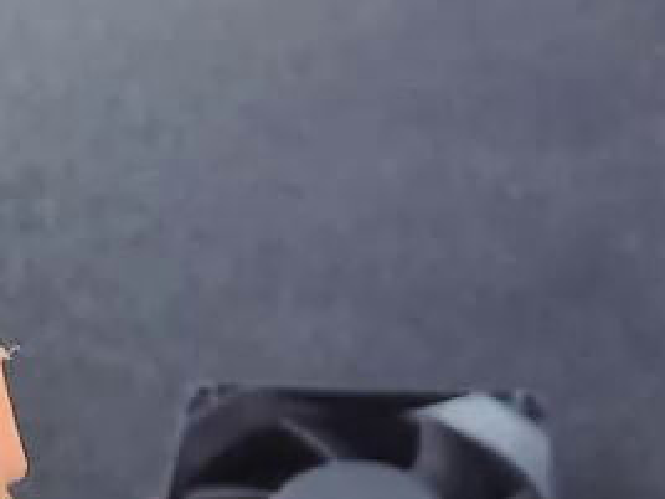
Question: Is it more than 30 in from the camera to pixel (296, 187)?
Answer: Nope.

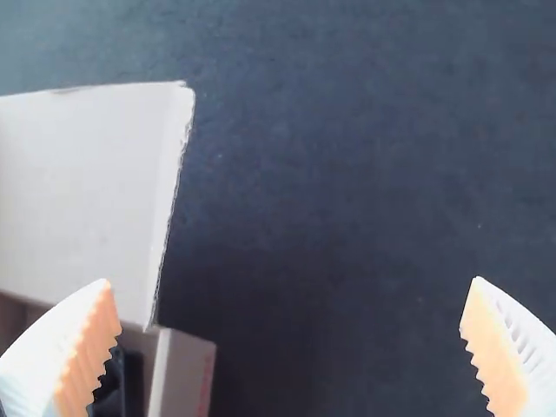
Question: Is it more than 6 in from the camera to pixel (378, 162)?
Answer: Yep.

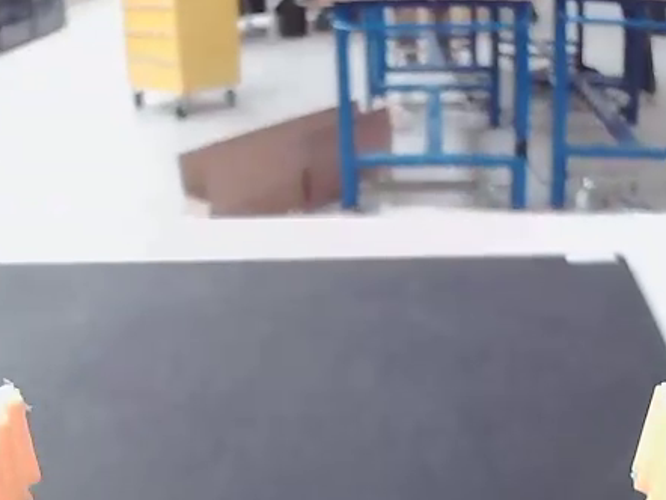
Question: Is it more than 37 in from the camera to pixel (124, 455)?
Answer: Nope.

